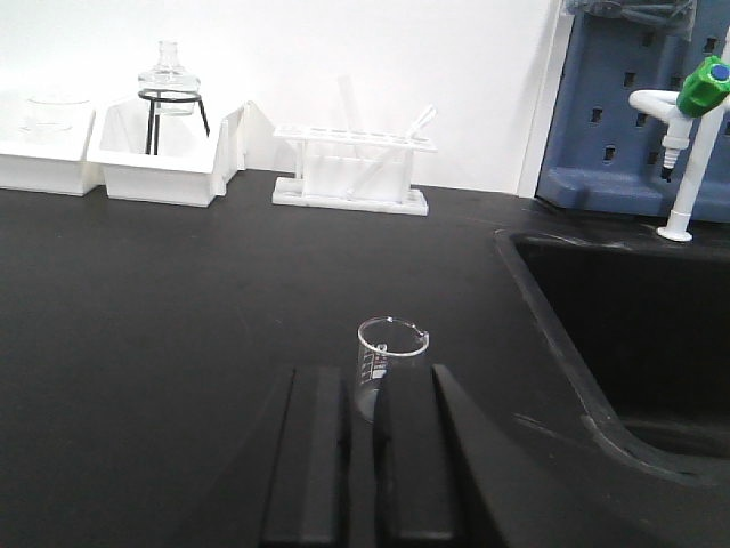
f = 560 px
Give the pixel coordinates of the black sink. x=639, y=331
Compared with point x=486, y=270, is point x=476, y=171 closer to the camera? No.
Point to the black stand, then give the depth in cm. x=155, y=123, 73.6 centimeters
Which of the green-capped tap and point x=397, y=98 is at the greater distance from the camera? point x=397, y=98
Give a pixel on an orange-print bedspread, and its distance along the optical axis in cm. Orange-print bedspread not visible.
